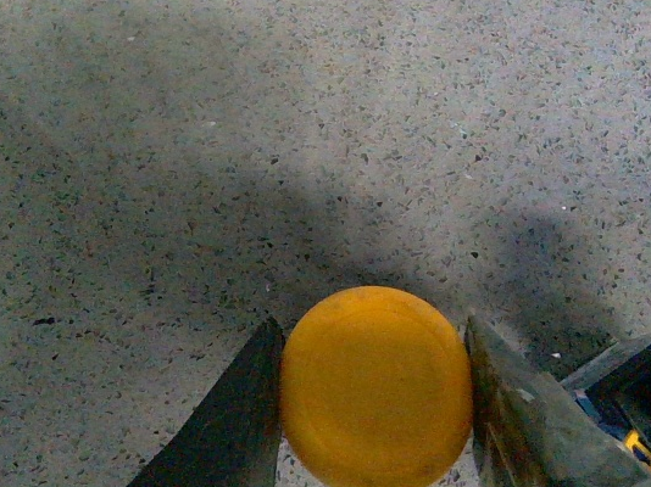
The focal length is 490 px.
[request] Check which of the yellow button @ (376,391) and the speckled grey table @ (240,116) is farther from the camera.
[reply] The speckled grey table.
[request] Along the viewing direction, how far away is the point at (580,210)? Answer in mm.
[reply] Roughly 186 millimetres.
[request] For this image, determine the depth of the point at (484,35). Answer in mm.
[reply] Roughly 213 millimetres.
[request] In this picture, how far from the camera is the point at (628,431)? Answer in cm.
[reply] Roughly 13 centimetres.
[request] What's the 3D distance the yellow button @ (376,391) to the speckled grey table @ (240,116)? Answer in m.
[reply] Roughly 0.14 metres.
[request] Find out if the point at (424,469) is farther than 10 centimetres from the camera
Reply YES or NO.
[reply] NO.
